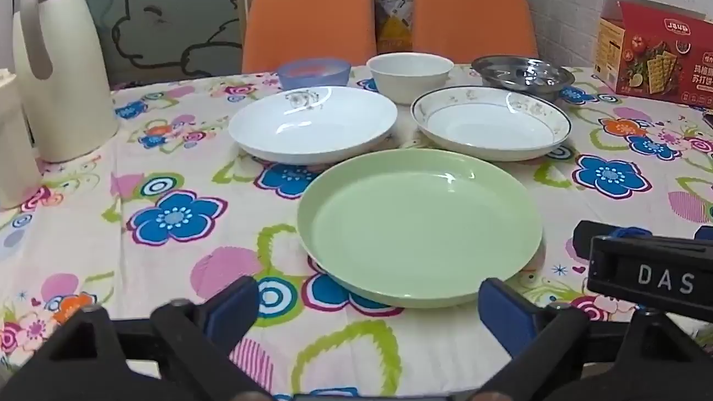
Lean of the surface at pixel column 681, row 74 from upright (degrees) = 1
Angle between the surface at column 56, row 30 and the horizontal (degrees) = 83
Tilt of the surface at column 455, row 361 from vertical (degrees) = 90
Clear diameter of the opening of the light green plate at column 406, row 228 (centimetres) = 17
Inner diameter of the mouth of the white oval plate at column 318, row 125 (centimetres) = 17
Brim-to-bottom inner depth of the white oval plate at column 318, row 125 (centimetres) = 3
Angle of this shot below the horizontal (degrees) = 34
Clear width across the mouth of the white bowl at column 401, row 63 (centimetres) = 10
